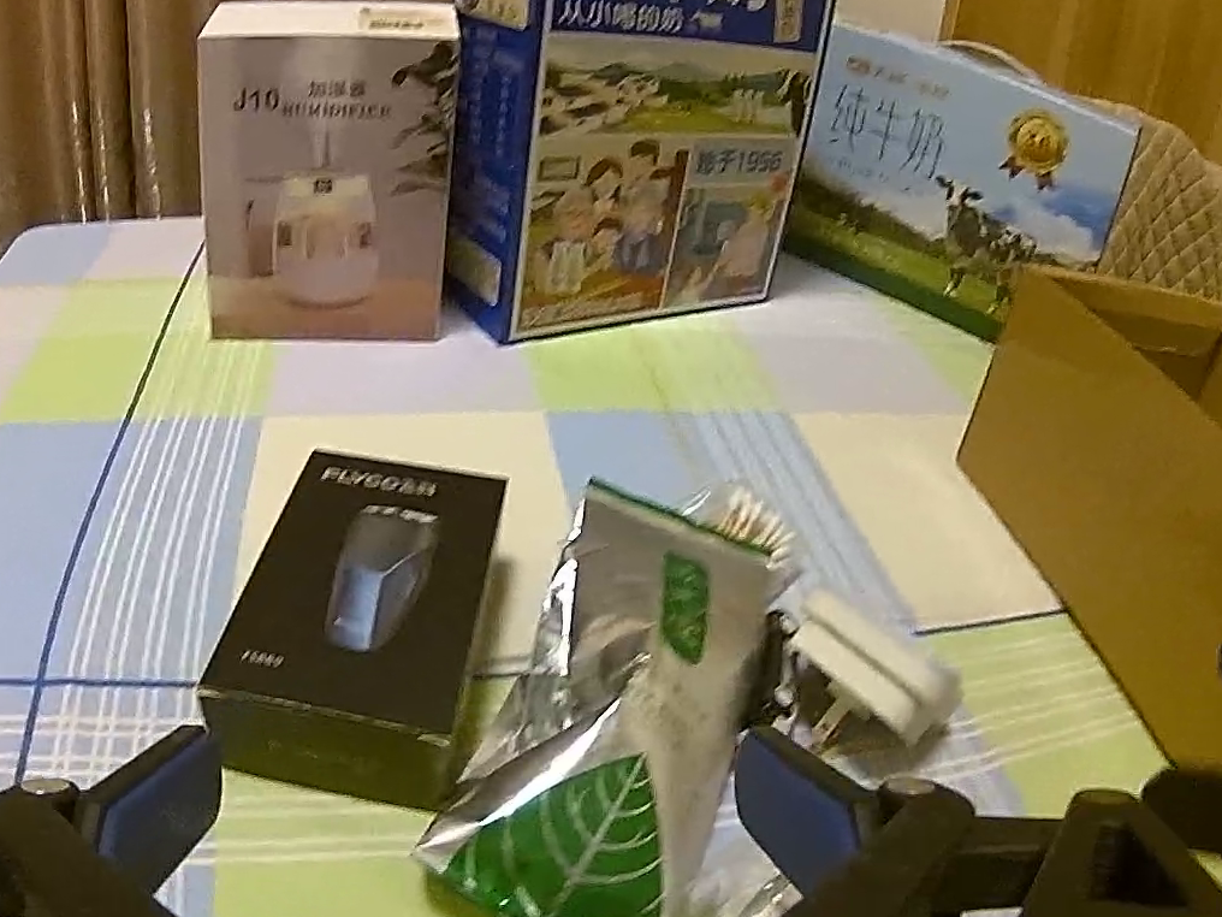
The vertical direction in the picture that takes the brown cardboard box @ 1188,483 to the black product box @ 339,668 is down.
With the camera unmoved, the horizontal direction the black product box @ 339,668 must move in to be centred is right.
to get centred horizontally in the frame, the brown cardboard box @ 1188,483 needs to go left.
